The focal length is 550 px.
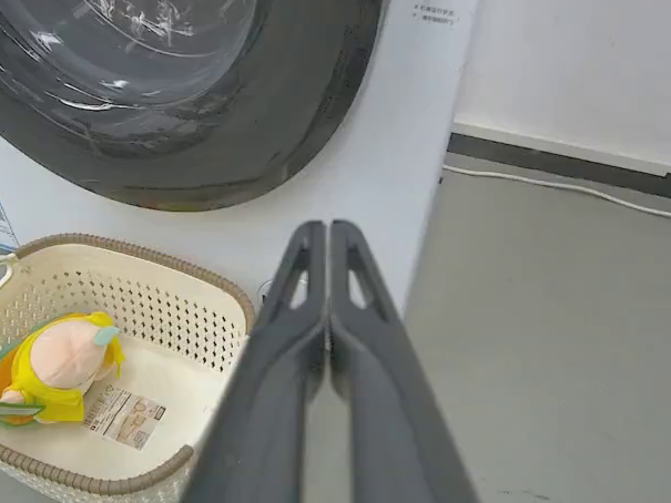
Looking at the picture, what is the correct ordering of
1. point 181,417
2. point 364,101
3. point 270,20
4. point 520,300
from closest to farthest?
1. point 270,20
2. point 364,101
3. point 181,417
4. point 520,300

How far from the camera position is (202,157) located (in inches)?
18.45

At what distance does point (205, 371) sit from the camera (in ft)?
2.158

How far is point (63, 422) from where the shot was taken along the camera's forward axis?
0.595 m

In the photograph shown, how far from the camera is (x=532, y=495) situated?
0.603 metres

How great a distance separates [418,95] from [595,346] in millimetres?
501

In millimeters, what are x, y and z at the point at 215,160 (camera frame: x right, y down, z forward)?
(-104, -79, 465)

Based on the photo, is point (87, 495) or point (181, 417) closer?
point (87, 495)

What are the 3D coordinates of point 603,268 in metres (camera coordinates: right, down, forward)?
(0.412, 0.025, 0.856)

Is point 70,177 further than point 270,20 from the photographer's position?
Yes

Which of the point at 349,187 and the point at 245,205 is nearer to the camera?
the point at 349,187

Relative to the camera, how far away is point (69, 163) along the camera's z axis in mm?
523

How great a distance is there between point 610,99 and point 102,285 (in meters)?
0.826

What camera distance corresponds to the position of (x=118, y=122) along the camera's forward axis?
19.29 inches

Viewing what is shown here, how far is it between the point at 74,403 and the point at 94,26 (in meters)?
0.375

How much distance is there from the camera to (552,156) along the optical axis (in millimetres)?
988

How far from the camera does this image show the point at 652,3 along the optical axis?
0.783m

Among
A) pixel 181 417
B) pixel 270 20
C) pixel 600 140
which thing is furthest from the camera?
pixel 600 140

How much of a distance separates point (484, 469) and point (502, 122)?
23.91 inches

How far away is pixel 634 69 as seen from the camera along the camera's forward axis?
2.796ft

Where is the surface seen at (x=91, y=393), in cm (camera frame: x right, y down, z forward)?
(-27.6, 16.1, 62.0)

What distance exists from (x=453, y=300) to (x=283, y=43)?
50.7cm

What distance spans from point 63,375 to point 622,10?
0.886 meters
